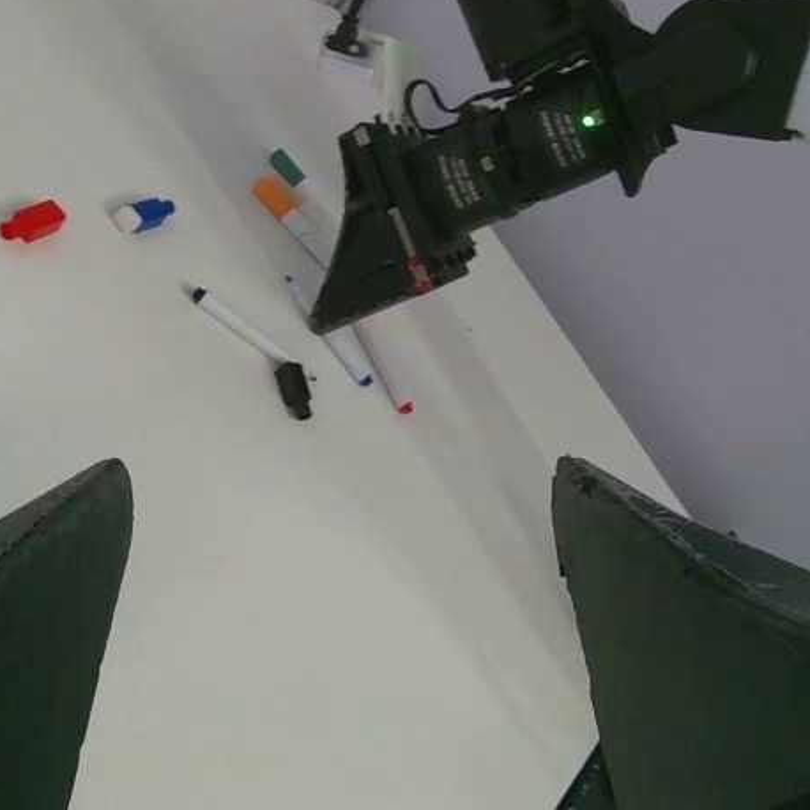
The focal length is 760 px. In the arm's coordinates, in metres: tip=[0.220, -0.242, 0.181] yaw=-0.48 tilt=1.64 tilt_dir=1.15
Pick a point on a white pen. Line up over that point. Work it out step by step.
White pen: at (342, 340)
Spot straight below the gripper: (7, 737)
Offset right in the image ≈ 0.129 m
Offset up in the image ≈ 0.276 m
Image right, in the arm's axes = (cos(yaw), sin(yaw)) = (cos(-0.48), sin(-0.48)) = (0.887, -0.462)
Image up, in the arm's axes = (-sin(yaw), cos(yaw)) = (0.462, 0.887)
Move = offset right × image right + offset up × image up = 0.129 × (0.887, -0.462) + 0.276 × (0.462, 0.887) = (0.242, 0.185) m
Target = tip + move = (0.220, -0.242) + (0.242, 0.185) = (0.462, -0.057) m
Distance to move = √(0.242² + 0.185²) = 0.305 m
Lined up before moving (within 0.02 m)? 0.305 ≥ 0.02, so no
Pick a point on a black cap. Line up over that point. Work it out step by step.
Black cap: at (290, 372)
Spot straight below the gripper: (7, 737)
Offset right in the image ≈ 0.088 m
Offset up in the image ≈ 0.216 m
Image right, in the arm's axes = (cos(yaw), sin(yaw)) = (cos(-0.48), sin(-0.48)) = (0.887, -0.462)
Image up, in the arm's axes = (-sin(yaw), cos(yaw)) = (0.462, 0.887)
Move = offset right × image right + offset up × image up = 0.088 × (0.887, -0.462) + 0.216 × (0.462, 0.887) = (0.178, 0.151) m
Target = tip + move = (0.220, -0.242) + (0.178, 0.151) = (0.398, -0.091) m
Distance to move = √(0.178² + 0.151²) = 0.233 m
Lined up before moving (within 0.02 m)? 0.233 ≥ 0.02, so no
